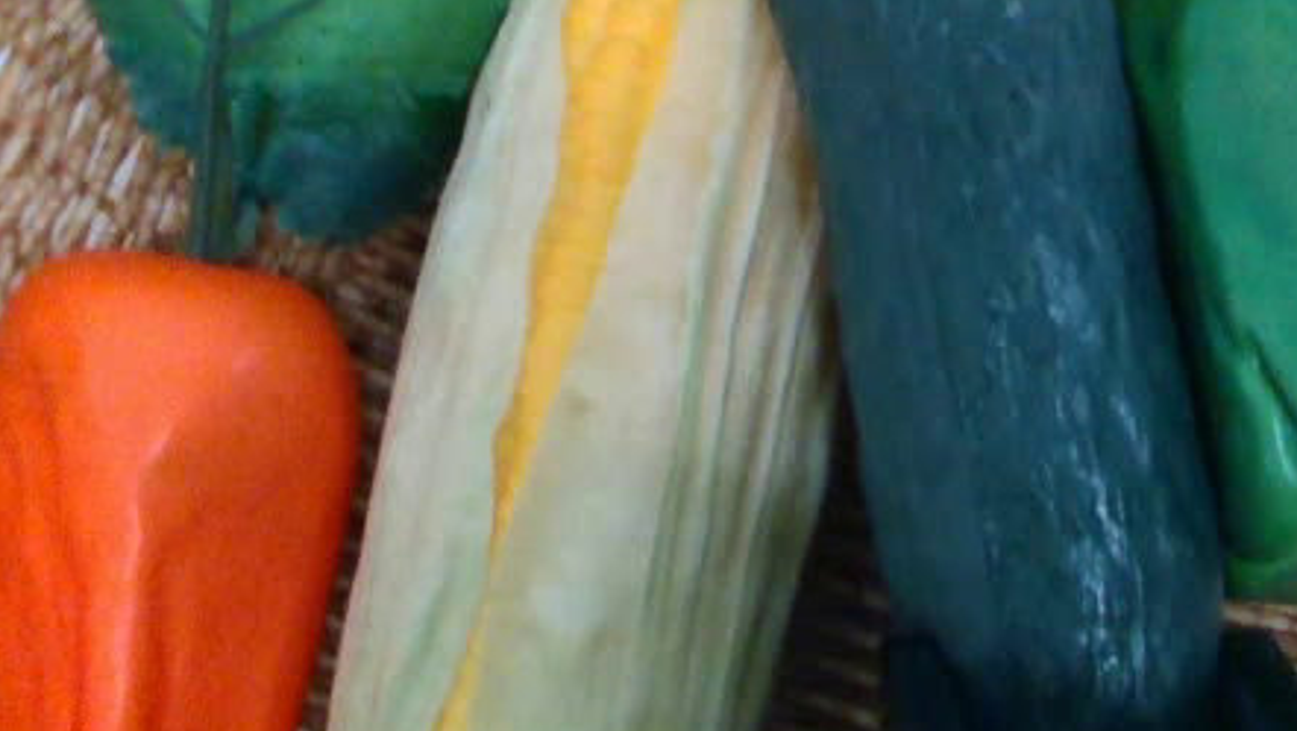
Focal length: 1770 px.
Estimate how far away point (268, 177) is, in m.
0.22
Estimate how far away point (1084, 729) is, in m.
0.18
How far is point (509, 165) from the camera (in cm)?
19.6
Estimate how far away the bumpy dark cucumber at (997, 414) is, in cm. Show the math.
True span ≈ 3.5 cm
Edges: (860, 442), (1185, 378)
Span in pixels = √((1185 − 860)² + (442 − 378)²) = 331 px
Distance from the camera = focal length × true span / span in pixels = 1770 × 3.5 / 331 = 18.7 cm
